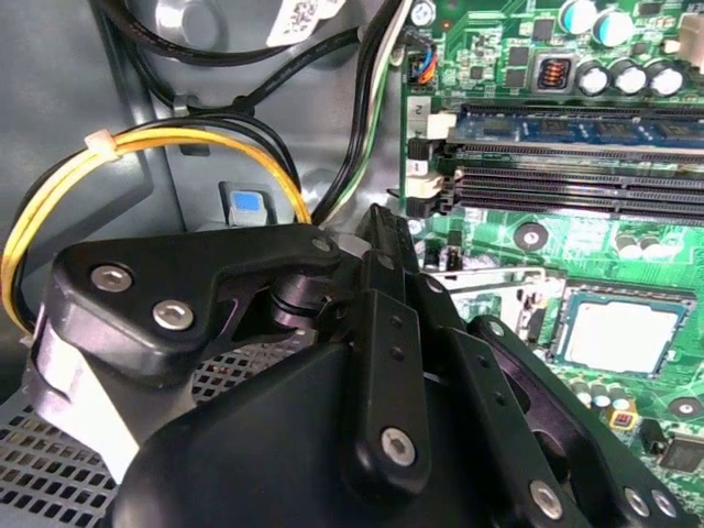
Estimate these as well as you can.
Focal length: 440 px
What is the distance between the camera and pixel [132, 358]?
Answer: The camera is separated from pixel [132, 358] by 0.065 meters.
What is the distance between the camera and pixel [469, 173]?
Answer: The camera is separated from pixel [469, 173] by 0.147 meters.
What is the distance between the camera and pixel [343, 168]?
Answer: The camera is separated from pixel [343, 168] by 0.158 meters.
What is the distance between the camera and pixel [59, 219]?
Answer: The camera is separated from pixel [59, 219] by 0.145 meters.
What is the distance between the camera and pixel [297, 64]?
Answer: The camera is separated from pixel [297, 64] by 0.156 meters.
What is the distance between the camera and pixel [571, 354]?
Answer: The camera is separated from pixel [571, 354] by 0.177 meters.
